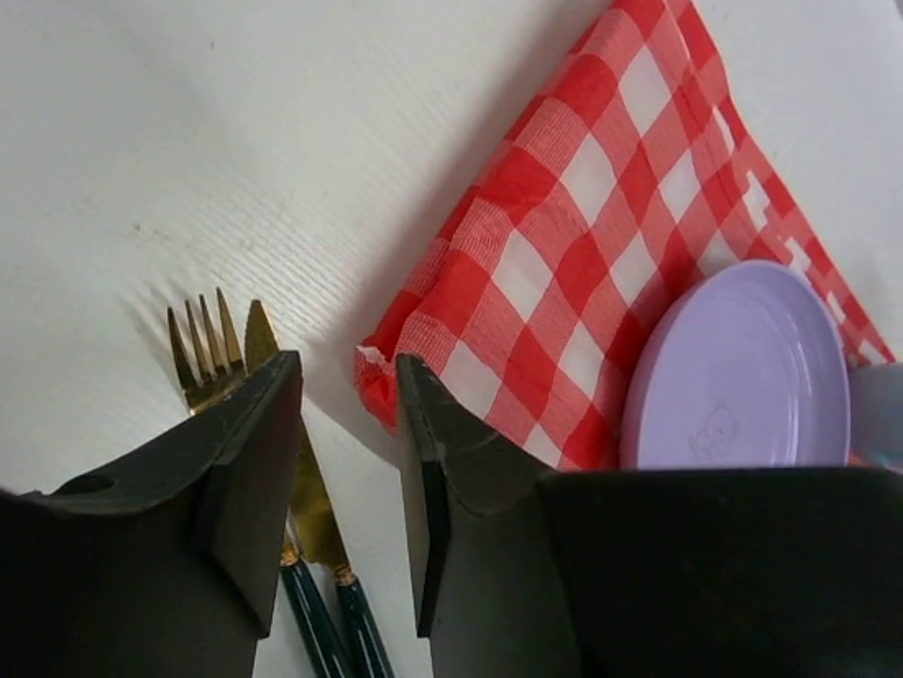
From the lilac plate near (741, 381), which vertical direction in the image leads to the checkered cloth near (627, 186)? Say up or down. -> up
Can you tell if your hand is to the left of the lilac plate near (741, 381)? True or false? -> true
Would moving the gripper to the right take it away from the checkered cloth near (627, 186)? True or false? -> false
